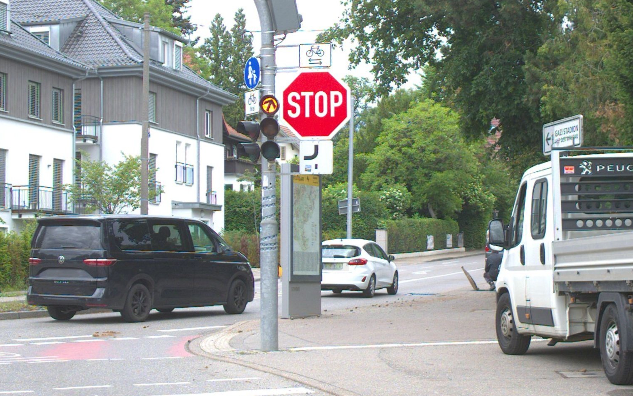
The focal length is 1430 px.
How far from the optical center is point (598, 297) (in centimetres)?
1403

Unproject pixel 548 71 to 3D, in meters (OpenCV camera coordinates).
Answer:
(4.06, -2.19, 25.24)

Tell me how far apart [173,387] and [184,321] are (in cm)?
1080

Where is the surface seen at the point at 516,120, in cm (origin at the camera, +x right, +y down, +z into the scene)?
(418, -161, 3010)

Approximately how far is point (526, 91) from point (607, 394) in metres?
16.6

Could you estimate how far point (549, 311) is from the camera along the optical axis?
49.7ft

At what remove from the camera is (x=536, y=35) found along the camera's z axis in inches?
1156

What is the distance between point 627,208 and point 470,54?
1428 cm

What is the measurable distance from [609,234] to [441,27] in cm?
1552

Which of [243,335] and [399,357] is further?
[243,335]

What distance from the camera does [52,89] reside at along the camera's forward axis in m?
59.8

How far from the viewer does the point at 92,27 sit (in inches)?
2807

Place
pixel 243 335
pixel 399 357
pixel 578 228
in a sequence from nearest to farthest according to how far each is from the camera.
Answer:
pixel 578 228 → pixel 399 357 → pixel 243 335

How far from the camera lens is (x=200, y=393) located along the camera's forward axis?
42.4ft

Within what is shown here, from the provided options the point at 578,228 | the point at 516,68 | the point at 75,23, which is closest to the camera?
the point at 578,228

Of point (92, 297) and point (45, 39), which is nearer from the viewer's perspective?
point (92, 297)

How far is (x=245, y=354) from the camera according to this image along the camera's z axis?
17251 millimetres

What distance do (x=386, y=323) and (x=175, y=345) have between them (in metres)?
4.16

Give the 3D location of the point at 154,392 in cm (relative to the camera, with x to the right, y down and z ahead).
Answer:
(-145, 174, 1283)

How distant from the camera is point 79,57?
60.5 meters

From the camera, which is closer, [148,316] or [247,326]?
[247,326]

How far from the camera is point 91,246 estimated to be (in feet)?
79.4

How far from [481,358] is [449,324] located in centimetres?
536
